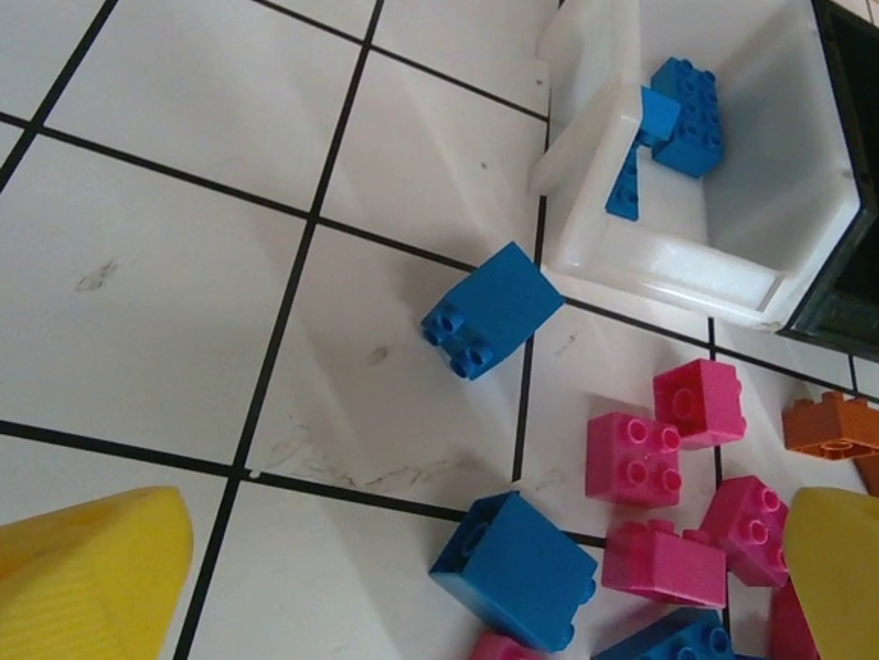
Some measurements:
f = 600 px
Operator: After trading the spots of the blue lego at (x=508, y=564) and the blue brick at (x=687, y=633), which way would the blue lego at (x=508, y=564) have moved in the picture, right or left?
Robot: right
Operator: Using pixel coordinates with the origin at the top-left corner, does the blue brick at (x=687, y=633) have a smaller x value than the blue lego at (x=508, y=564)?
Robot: no
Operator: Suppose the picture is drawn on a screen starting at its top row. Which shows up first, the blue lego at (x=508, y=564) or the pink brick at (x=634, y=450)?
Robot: the pink brick
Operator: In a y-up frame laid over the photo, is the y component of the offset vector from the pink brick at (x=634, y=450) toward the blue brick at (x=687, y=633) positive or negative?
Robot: negative
